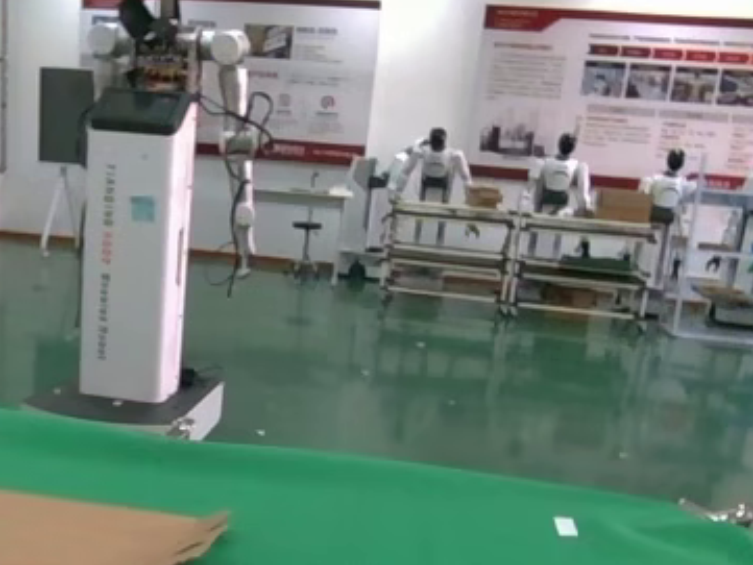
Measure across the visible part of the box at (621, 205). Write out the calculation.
Physical span ≈ 35.7 cm
Edges: (598, 203), (650, 209)
Apparent span = √((650 - 598)² + (209 - 203)²) = 52 px
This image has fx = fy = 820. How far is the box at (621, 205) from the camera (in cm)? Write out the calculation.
Depth = focal length · physical span / apparent span = 820 · 35.7 / 52 = 563.0 cm
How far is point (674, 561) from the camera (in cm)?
65.2
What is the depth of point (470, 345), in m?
5.11
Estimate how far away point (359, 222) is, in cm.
657.2
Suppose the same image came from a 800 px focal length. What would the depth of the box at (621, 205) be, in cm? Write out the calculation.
Depth = focal length · physical span / apparent span = 800 · 35.7 / 52 = 549.2 cm
